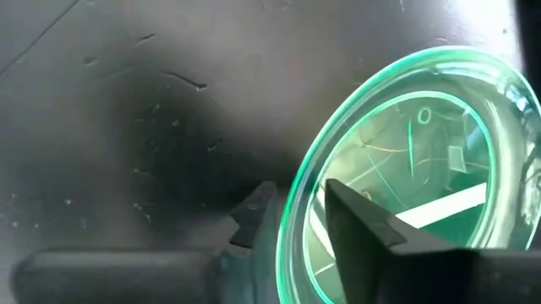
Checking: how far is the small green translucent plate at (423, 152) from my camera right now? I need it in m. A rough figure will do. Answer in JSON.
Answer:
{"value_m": 0.12}
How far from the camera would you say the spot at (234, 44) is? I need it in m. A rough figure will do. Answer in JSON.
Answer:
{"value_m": 0.09}
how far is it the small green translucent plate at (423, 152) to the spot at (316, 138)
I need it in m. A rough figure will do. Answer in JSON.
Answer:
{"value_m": 0.06}
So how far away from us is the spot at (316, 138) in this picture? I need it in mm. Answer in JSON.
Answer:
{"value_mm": 105}
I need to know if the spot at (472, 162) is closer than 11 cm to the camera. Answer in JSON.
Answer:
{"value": false}
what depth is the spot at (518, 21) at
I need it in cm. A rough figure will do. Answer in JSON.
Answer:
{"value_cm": 13}
